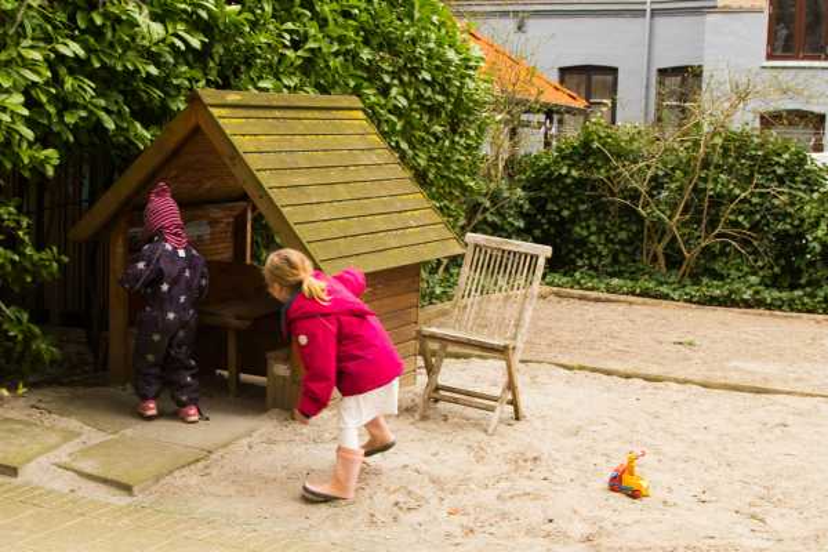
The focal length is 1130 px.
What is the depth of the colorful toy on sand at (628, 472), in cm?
594.1
